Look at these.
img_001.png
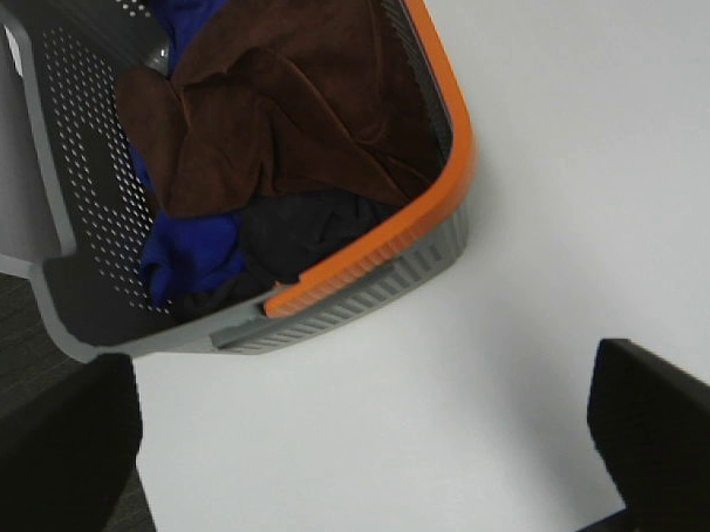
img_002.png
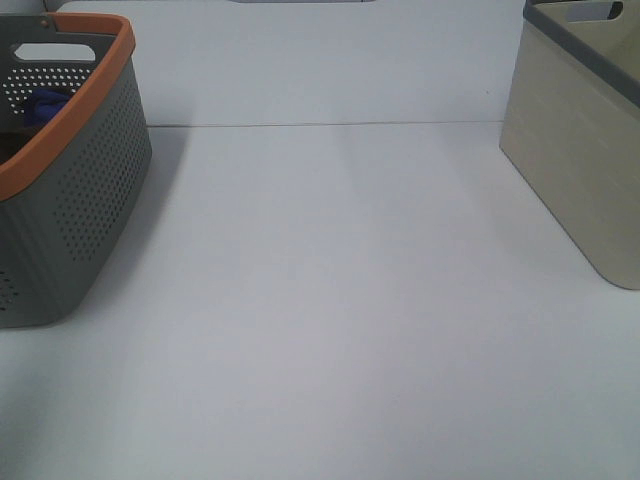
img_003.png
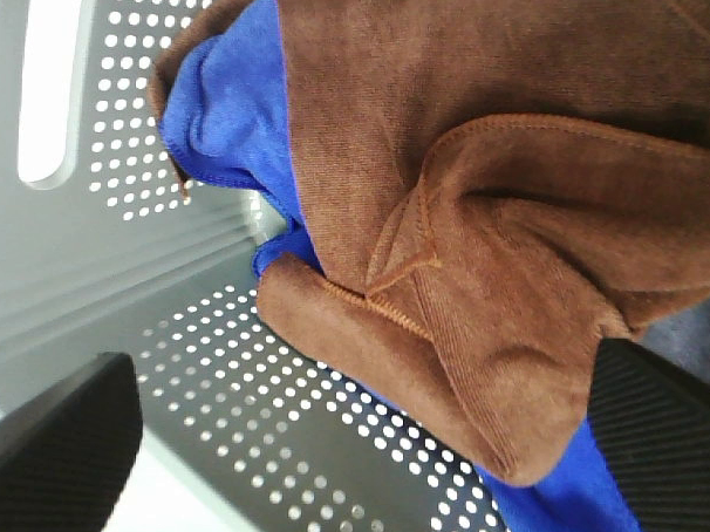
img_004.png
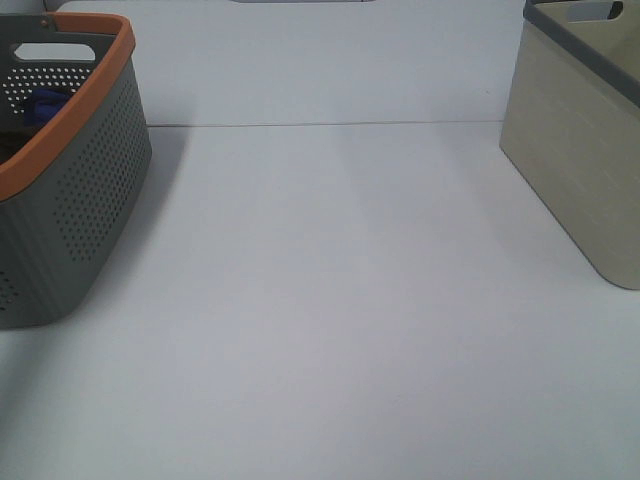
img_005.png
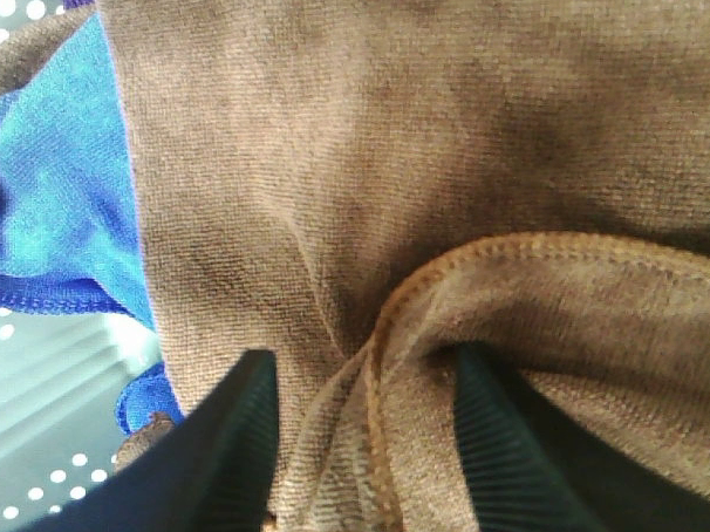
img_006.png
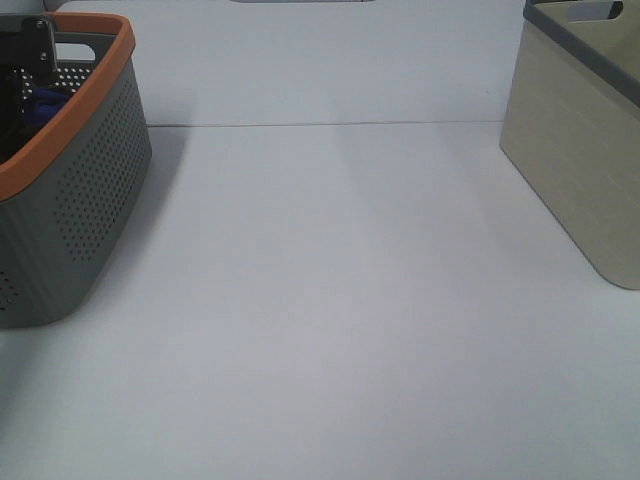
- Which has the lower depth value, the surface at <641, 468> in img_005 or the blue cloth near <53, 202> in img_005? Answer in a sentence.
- Comparing the surface at <641, 468> in img_005 and the blue cloth near <53, 202> in img_005, the smaller distance from the camera belongs to the surface at <641, 468> in img_005.
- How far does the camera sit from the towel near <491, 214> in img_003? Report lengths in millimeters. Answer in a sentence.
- The estimated depth of the towel near <491, 214> in img_003 from the camera is 229 mm.
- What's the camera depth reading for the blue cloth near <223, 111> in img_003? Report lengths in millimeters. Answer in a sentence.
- The blue cloth near <223, 111> in img_003 has a depth from the camera of 286 mm.
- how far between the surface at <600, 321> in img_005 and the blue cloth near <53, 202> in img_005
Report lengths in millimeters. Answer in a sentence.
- In the real scene, the surface at <600, 321> in img_005 and the blue cloth near <53, 202> in img_005 are separated by 158 mm, point to point.
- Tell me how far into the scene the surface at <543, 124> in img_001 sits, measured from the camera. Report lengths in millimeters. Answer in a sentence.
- The surface at <543, 124> in img_001 is at a depth of 473 mm.
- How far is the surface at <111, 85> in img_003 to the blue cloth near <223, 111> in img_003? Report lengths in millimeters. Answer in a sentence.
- In the real scene, the surface at <111, 85> in img_003 and the blue cloth near <223, 111> in img_003 are separated by 51 mm, point to point.
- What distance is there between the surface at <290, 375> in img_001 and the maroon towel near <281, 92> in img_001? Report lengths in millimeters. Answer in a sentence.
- Taking depth into account, the surface at <290, 375> in img_001 and the maroon towel near <281, 92> in img_001 are 232 mm apart.
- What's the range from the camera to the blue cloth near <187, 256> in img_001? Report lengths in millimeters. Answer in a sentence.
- From where the picture was taken, the blue cloth near <187, 256> in img_001 is about 451 mm away.
